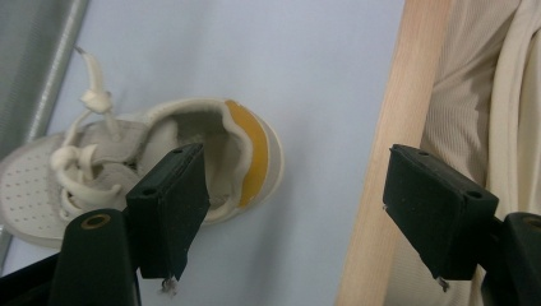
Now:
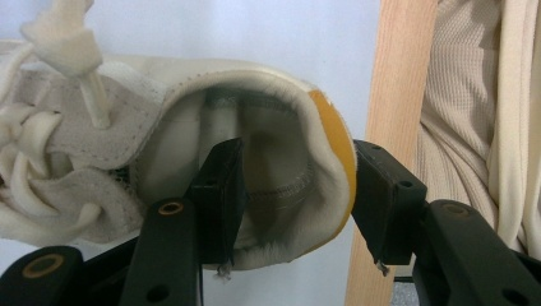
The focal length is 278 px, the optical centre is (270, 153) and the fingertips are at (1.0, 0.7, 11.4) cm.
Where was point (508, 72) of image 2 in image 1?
[497, 128]
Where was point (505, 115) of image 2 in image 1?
[495, 161]
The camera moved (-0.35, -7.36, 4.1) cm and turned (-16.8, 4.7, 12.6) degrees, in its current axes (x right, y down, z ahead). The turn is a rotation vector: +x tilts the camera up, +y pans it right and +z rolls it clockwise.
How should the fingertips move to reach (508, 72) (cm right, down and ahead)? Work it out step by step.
Match in image 1: (497, 128)
Lens distortion: small
With the camera's turn undone = (497, 128) rotated by (16.8, -4.7, -12.6) degrees = (461, -4)
Parallax in y = -4 - 72 = -76 px
Pixels from centre = -4 - 153 = -157 px
Depth = (focal length · move down - pixels from centre · move ahead) / parallax = (278 · (-7.36) - (-157) · 4.1) / (-76) = (-2046.08 - (-643.7)) / (-76) = -1402.38 / (-76) = 18.5 cm
Right of the camera ≈ 16.0 cm
Down from the camera ≈ -5.5 cm
From the fingertips = (right, down, depth) - fingertips = (16.0, -5.5, 18.5) - (1.0, 0.7, 11.4) = (15.0, -6.2, 7.1) cm
Would closing now pinch that exact spot? no
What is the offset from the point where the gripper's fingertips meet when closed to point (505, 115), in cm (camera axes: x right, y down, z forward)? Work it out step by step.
Match in image 1: (495, 161)
Lens distortion: small
With the camera's turn undone = (495, 161) rotated by (16.8, -4.7, -12.6) degrees = (459, 33)
Parallax in y = 33 - 115 = -82 px
Pixels from centre = 33 - 153 = -120 px
Depth = (focal length · move down - pixels from centre · move ahead) / parallax = (278 · (-7.36) - (-120) · 4.1) / (-82) = (-2046.08 - (-492)) / (-82) = -1554.08 / (-82) = 19.0 cm
Right of the camera ≈ 16.3 cm
Down from the camera ≈ -2.6 cm
From the fingertips = (right, down, depth) - fingertips = (16.3, -2.6, 19.0) - (1.0, 0.7, 11.4) = (15.3, -3.3, 7.6) cm
Would closing now pinch that exact spot? no
